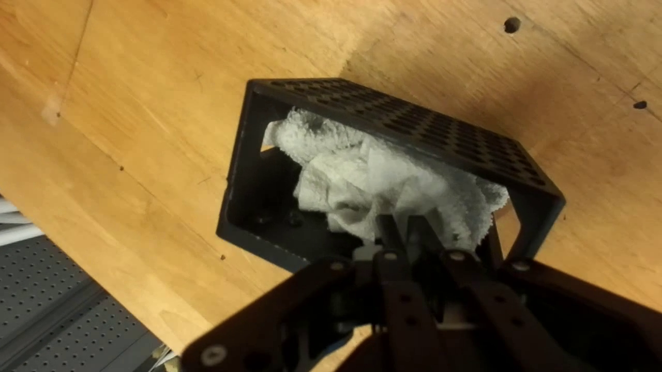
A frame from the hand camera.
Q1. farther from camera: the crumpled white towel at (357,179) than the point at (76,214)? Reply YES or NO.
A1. NO

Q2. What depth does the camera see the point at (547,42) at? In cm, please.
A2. ~23.7 cm

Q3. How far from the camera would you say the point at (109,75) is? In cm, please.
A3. ~35.2 cm

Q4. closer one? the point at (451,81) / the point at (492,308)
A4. the point at (492,308)

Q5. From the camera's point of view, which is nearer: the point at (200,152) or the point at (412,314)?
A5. the point at (412,314)

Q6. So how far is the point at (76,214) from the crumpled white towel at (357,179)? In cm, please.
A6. ~37.1 cm

